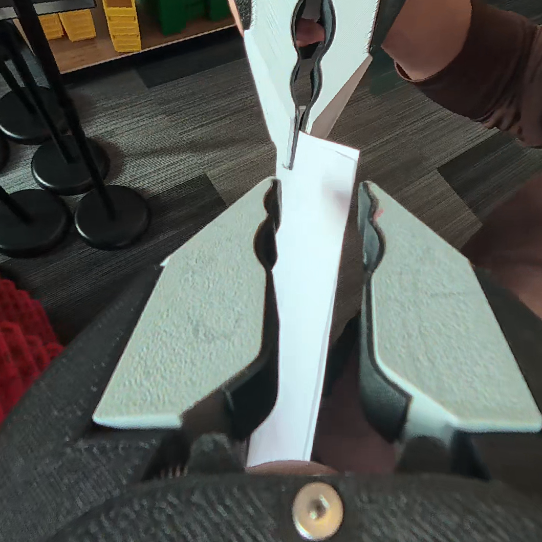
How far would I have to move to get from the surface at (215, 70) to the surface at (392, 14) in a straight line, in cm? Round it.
182 centimeters.
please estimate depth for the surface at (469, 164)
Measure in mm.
1811 millimeters.
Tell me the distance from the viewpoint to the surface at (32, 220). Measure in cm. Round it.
145 centimeters.
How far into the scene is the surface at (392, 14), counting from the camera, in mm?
177 millimeters.
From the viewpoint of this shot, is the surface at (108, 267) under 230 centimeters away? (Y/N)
Y.
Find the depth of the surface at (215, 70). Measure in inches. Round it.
71 inches.
